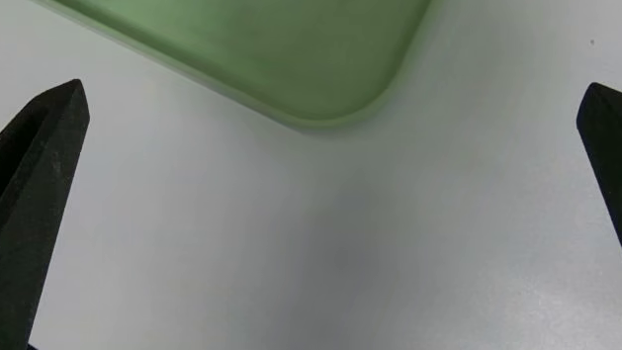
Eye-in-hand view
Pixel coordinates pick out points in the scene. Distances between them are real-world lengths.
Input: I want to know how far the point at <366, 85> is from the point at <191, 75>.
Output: 7.2 cm
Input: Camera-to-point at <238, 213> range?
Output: 26.2 cm
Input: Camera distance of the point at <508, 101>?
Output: 24.0 cm
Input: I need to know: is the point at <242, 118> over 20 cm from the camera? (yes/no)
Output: Yes
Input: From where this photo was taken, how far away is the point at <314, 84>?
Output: 25.3 cm
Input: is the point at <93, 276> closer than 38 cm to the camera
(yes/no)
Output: Yes
